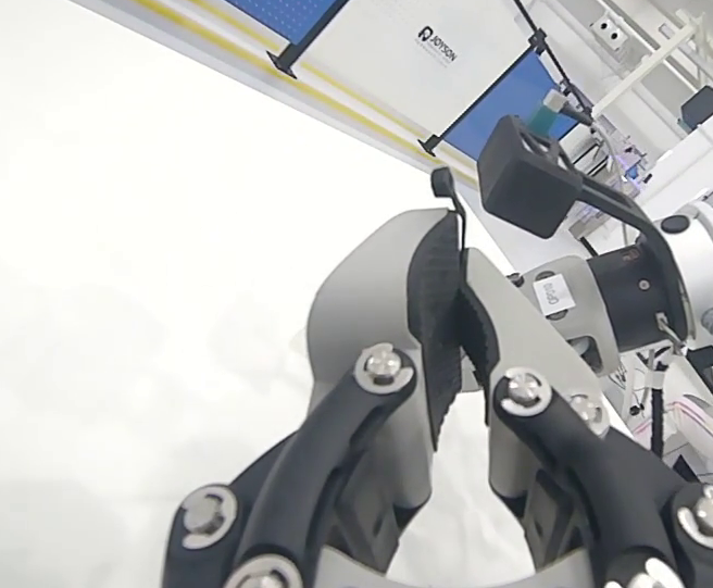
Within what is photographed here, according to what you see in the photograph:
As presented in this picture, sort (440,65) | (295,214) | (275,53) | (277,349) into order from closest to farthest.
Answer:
(277,349)
(295,214)
(275,53)
(440,65)

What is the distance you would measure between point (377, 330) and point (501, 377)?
0.94 inches

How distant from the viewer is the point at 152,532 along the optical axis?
0.21 metres

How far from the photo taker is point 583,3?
4625mm

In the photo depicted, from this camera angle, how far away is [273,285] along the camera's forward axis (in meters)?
0.37

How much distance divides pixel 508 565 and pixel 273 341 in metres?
0.21

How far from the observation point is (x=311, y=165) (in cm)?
54.1

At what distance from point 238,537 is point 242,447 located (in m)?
0.20

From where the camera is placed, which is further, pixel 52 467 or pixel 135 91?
pixel 135 91

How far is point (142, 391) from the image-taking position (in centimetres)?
25.0

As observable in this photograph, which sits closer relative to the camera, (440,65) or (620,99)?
(440,65)

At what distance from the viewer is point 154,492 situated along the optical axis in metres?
0.23

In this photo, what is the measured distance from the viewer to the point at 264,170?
46.5 centimetres

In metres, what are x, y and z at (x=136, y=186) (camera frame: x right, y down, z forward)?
(-0.131, -0.065, 0.333)

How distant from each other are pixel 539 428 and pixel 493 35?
353.8 centimetres

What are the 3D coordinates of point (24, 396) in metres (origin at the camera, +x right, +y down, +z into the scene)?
(-0.121, 0.037, 0.213)

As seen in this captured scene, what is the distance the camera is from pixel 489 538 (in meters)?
0.35
